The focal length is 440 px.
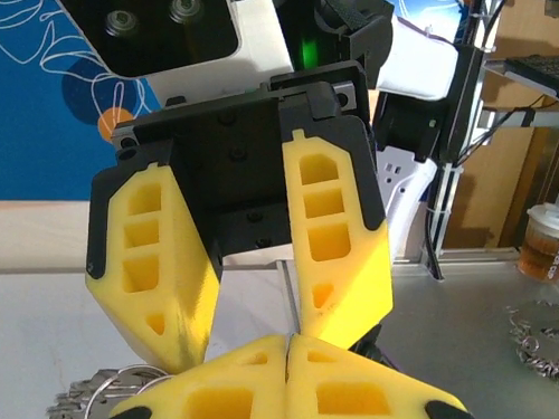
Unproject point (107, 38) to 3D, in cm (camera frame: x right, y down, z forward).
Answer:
(-4.7, -4.7, 11.9)

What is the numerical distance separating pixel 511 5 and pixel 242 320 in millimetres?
788

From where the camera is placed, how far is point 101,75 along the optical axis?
2.152ft

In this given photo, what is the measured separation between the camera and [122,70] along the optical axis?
130mm

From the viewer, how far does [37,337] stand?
636 mm

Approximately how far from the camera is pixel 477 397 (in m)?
0.585

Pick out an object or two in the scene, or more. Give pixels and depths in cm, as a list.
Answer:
- drink cup (552,241): 78.1 cm

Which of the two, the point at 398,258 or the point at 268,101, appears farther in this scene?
the point at 398,258

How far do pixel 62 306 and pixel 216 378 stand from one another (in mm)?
716

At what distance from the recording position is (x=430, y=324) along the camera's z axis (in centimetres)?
70.4

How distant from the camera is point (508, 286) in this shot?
0.802 meters

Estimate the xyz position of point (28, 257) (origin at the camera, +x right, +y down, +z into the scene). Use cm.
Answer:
(-44.6, 8.5, 78.2)

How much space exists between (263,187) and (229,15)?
68 mm

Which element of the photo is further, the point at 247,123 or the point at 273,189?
the point at 273,189

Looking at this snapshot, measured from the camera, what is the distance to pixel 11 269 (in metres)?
0.784

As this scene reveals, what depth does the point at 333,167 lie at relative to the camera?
12.6cm

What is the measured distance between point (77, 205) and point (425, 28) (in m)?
0.640

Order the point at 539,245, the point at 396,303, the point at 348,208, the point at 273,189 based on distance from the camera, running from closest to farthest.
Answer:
the point at 348,208 < the point at 273,189 < the point at 396,303 < the point at 539,245
